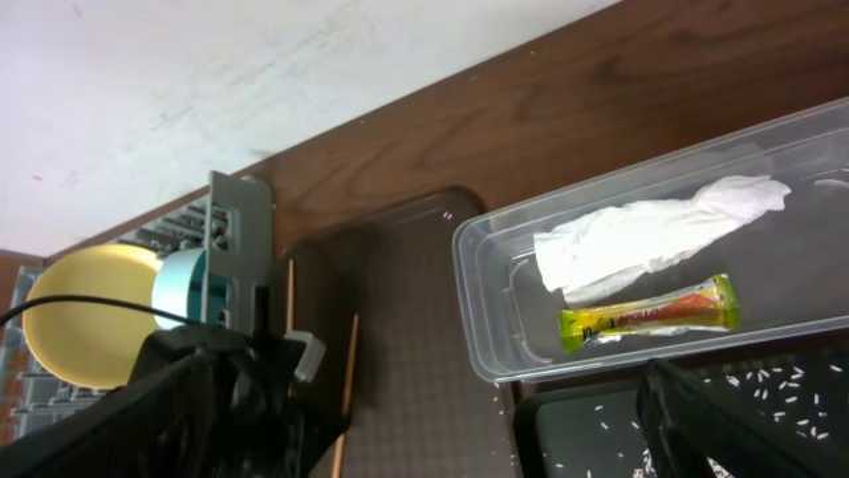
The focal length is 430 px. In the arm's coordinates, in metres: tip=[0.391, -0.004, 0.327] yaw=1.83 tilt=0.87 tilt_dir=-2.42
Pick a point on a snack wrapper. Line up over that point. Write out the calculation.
Snack wrapper: at (699, 307)
Going straight down, the gripper lands at: (602, 387)
Error right in the image ~ 0.080 m
Error up in the image ~ 0.060 m
Image right, in the arm's axes = (cos(yaw), sin(yaw)) = (cos(1.83), sin(1.83)) = (-0.256, 0.967)
Image up, in the arm's axes = (-sin(yaw), cos(yaw)) = (-0.967, -0.256)
Move = error right * image right + error up * image up = 0.080 * (-0.256, 0.967) + 0.060 * (-0.967, -0.256) = (-0.079, 0.062) m
New position = tip + move = (0.391, -0.004) + (-0.079, 0.062) = (0.312, 0.058) m
Distance to move = sqrt((-0.079)**2 + 0.062**2) = 0.100 m
Lined up already (within 0.02 m)? 0.100 >= 0.02, so no
